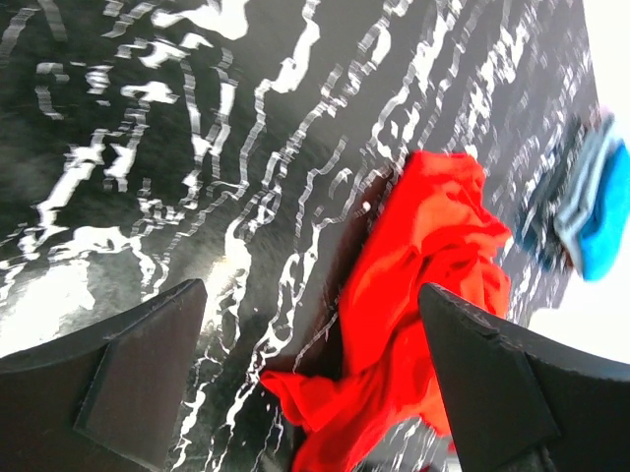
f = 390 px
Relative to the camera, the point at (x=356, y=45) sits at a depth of 270 millimeters.
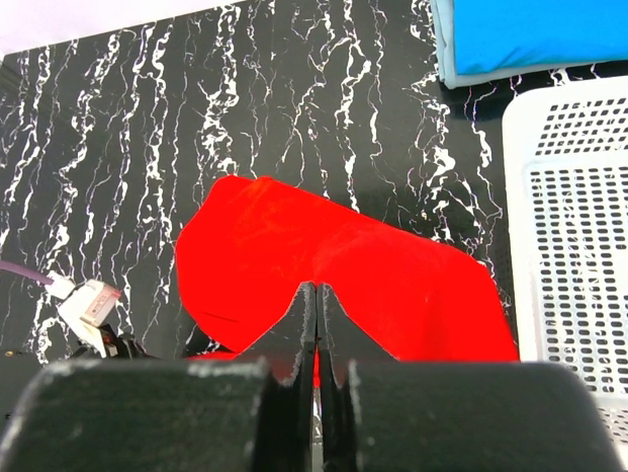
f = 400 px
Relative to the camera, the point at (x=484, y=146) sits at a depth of 512 millimeters.
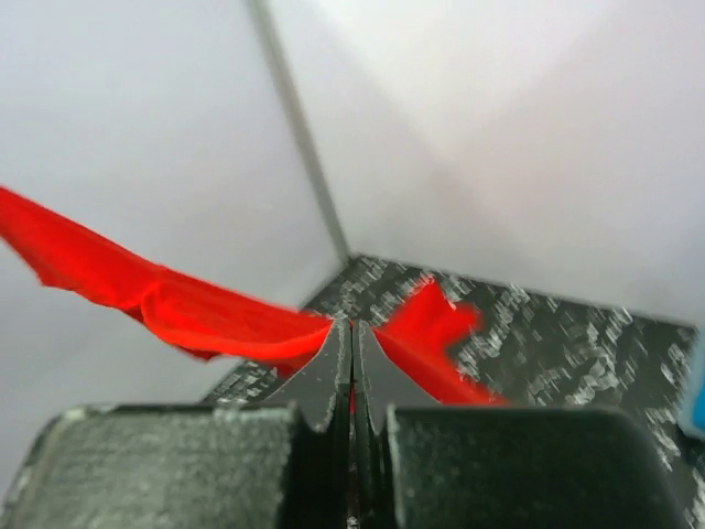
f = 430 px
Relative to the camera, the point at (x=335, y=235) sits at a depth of 1293 millimeters.
